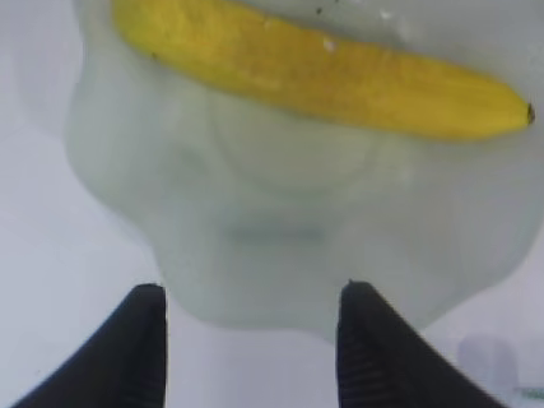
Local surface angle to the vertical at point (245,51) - 87°
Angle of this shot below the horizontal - 73°
